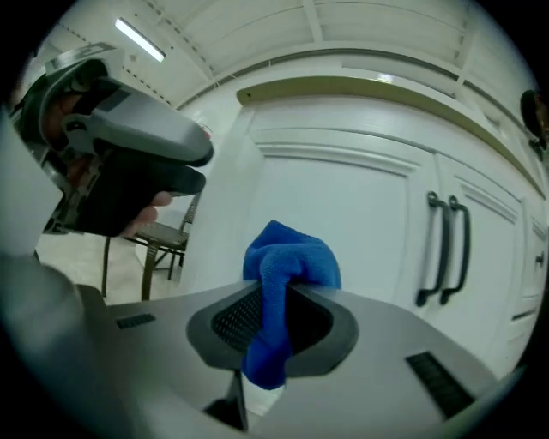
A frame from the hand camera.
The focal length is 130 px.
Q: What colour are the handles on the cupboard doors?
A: The handles on the cupboard doors are black.
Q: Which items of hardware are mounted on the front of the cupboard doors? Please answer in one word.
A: Handles
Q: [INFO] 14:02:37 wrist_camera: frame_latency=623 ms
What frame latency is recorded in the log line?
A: The recorded frame latency is 623 ms.
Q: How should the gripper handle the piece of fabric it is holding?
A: It is advisable to keep a steady grip on the fabric and to move it slowly so that it does not slip or snag.
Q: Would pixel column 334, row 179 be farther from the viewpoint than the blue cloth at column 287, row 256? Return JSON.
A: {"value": true}
